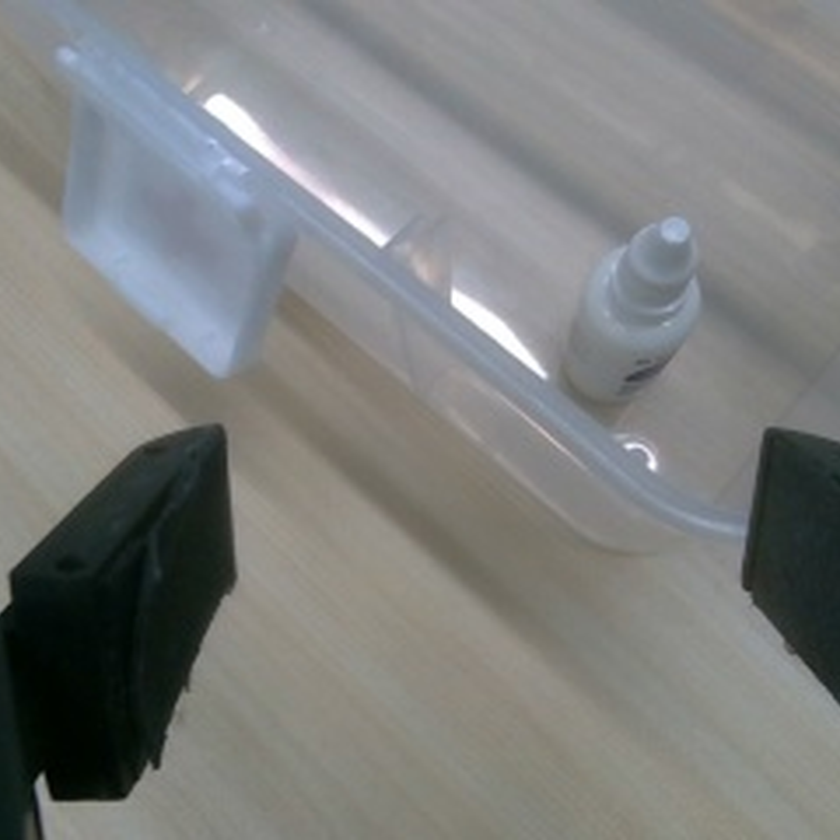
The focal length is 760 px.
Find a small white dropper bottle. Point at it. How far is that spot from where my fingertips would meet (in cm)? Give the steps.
Where the fingertips would meet: pixel (478, 464), depth ≈ 11.2 cm
Small white dropper bottle: pixel (635, 316), depth ≈ 18.8 cm
Forward = object depth - fingertip depth = 18.8 - 11.2 = 7.6 cm
Right of the fingertips ≈ 4.5 cm
Down from the fingertips ≈ -3.2 cm
Straight-line distance = √(forward² + right² + down²) = √(7.6² + 4.5² + (-3.2)²) = 9.4 cm
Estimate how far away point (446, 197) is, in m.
0.27
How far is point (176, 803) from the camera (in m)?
0.22
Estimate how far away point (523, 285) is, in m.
0.26
